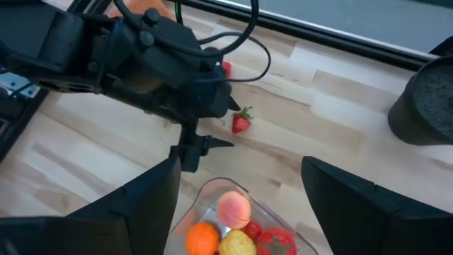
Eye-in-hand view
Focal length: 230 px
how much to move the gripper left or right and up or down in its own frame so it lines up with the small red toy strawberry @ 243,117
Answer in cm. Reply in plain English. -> The alignment correction needed for the small red toy strawberry @ 243,117 in the tool frame is 1.9 centimetres right and 6.9 centimetres down.
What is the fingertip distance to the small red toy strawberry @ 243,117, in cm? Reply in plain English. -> Distance from the claw tips to the small red toy strawberry @ 243,117 is estimated at 28.9 centimetres.
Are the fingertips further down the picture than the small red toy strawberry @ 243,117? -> Yes.
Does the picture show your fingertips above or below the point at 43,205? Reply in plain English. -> The fingertips appear above the point at 43,205 in the picture.
